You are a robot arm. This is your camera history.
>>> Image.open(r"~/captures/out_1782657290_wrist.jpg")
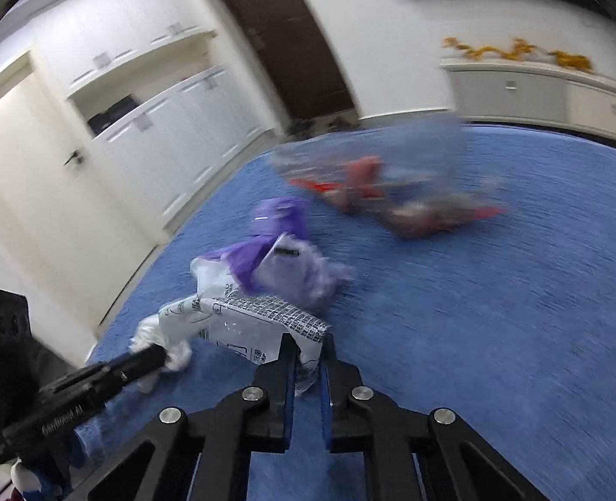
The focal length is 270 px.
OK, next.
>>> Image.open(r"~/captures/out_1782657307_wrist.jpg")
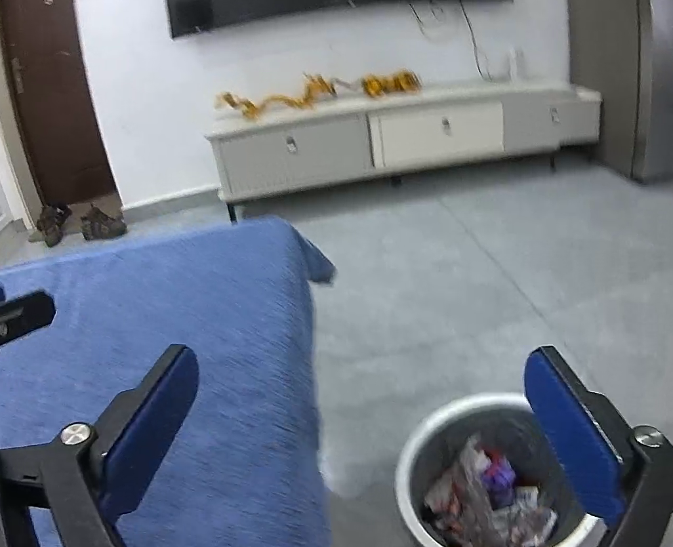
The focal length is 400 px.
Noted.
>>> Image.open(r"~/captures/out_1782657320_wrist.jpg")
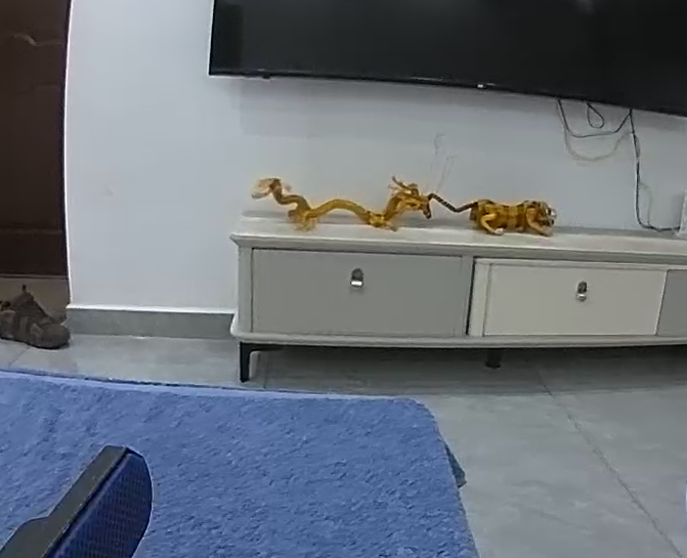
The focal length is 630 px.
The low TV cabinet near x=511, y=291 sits 1686mm from the camera.
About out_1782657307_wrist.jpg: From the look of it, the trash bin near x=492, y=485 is 476mm from the camera.
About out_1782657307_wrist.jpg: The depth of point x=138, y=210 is 1853mm.
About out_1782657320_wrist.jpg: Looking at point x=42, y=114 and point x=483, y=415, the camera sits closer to point x=483, y=415.
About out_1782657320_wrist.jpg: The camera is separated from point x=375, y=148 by 1843mm.
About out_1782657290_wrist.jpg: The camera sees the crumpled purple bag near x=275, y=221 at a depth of 163mm.
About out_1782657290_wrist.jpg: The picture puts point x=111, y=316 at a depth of 1414mm.
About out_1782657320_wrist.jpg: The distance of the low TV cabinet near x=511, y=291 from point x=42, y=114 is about 2000mm.
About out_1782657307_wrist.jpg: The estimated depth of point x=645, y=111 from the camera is 1276mm.
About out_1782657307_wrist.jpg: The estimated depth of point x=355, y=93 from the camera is 1629mm.
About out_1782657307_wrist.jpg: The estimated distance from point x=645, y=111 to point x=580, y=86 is 473mm.
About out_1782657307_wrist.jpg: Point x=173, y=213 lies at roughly 1877mm from the camera.
